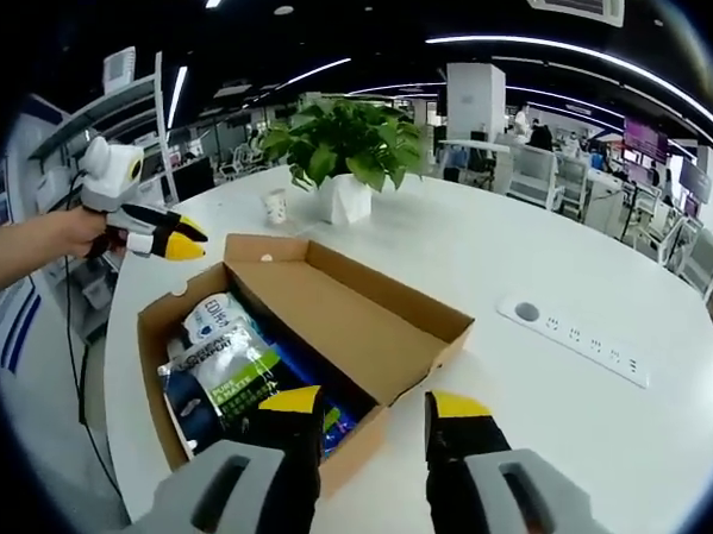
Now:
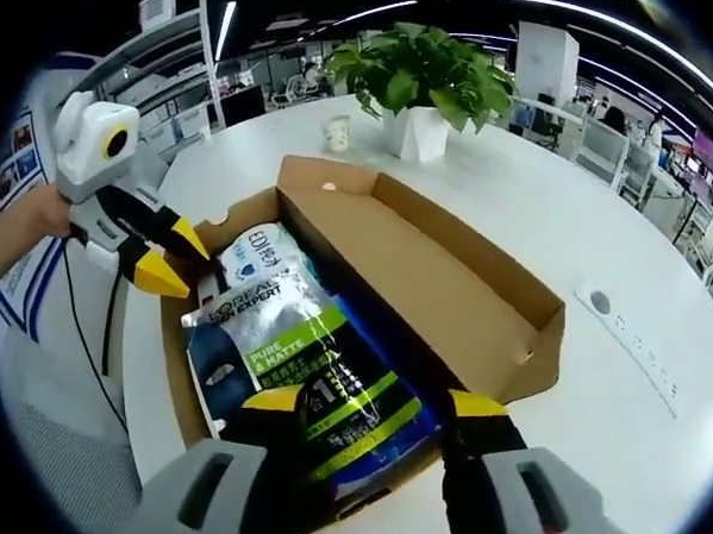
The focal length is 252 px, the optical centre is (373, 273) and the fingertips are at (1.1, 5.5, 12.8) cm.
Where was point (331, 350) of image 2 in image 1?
[270, 381]
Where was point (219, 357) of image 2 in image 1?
[189, 394]
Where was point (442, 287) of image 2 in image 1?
[356, 326]
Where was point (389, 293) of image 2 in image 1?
[311, 336]
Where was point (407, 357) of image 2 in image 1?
[326, 379]
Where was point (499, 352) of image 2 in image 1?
[408, 367]
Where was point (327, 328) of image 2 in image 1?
[267, 366]
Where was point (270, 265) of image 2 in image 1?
[223, 325]
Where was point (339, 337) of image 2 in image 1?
[276, 371]
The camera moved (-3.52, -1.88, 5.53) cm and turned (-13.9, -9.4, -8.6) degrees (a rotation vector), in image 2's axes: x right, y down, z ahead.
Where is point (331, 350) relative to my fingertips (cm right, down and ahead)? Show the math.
Match in image 1: (270, 381)
Lens distortion: too large to triangulate
Depth by eye ≈ 15.5 cm
Right of the camera ≈ -2.7 cm
Down from the camera ≈ 5.0 cm
From the fingertips = (right, down, depth) − fingertips = (-2.7, 5.0, 15.5) − (1.1, 5.5, 12.8) = (-3.8, -0.5, 2.7) cm
Between the fingers? no
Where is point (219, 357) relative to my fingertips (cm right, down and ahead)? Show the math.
Match in image 1: (189, 394)
Lens distortion: too large to triangulate
Depth by eye ≈ 14.5 cm
Right of the camera ≈ -10.8 cm
Down from the camera ≈ 5.9 cm
From the fingertips = (right, down, depth) − fingertips = (-10.8, 5.9, 14.5) − (1.1, 5.5, 12.8) = (-11.9, 0.4, 1.7) cm
Between the fingers? no
